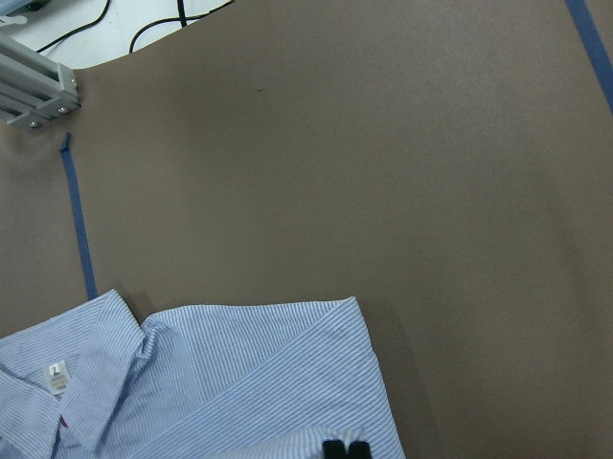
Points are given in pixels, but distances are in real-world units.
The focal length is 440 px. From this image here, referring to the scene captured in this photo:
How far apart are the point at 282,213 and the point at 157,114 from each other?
5.51 inches

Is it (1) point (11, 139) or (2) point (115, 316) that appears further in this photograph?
(1) point (11, 139)

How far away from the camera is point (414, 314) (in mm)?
284

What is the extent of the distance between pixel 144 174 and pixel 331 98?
164 mm

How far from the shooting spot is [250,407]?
30.7 cm

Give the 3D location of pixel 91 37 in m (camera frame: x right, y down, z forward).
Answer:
(-0.258, -0.227, 0.526)

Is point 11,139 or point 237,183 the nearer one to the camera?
point 237,183

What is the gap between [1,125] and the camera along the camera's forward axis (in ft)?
1.353

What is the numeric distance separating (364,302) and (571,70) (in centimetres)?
19.5

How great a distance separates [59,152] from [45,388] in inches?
7.95

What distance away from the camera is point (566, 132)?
0.271m

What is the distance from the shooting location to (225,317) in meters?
0.321

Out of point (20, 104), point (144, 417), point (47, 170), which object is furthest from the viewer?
point (47, 170)

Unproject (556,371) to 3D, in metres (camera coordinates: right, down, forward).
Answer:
(0.145, 0.084, 0.258)

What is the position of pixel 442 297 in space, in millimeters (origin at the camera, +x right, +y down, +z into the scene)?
(86, 44, 281)

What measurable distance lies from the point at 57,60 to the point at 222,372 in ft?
1.485

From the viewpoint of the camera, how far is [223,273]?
1.081ft

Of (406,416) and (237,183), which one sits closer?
(406,416)

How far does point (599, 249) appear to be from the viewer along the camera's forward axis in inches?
10.20

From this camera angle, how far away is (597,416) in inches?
9.85

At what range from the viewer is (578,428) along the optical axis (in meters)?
0.252

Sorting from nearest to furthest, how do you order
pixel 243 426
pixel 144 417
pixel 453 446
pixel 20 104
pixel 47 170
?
pixel 453 446, pixel 243 426, pixel 144 417, pixel 20 104, pixel 47 170

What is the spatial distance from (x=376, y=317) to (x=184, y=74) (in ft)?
0.802
